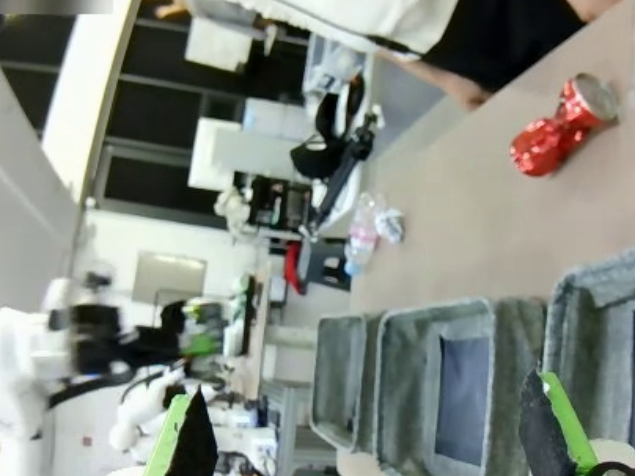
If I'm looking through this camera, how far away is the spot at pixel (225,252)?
5.38 m
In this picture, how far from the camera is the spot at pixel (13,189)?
3.58 m
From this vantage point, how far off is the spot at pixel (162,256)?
5.32 m
